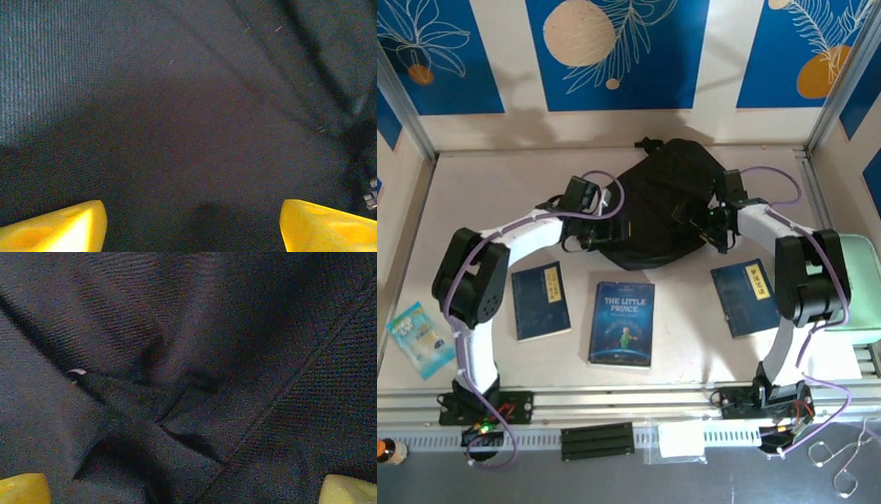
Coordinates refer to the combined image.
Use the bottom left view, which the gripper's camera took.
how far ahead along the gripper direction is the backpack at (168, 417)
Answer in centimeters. 1.4 centimeters
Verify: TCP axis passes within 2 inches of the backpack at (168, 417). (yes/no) Yes
